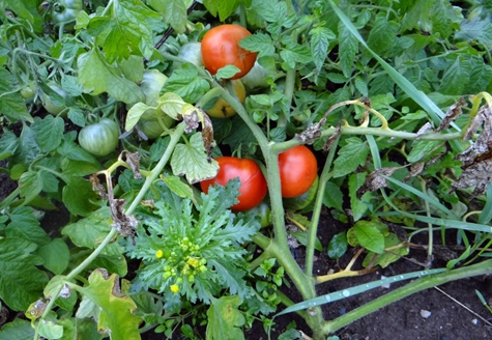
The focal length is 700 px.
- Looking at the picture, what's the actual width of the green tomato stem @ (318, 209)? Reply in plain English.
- Edge to edge, the green tomato stem @ (318, 209) spans 0.8 cm.
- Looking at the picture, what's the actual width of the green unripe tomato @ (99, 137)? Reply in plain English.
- Edge to edge, the green unripe tomato @ (99, 137) spans 4.5 cm.
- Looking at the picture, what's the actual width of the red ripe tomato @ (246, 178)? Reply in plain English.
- Edge to edge, the red ripe tomato @ (246, 178) spans 6.7 cm.
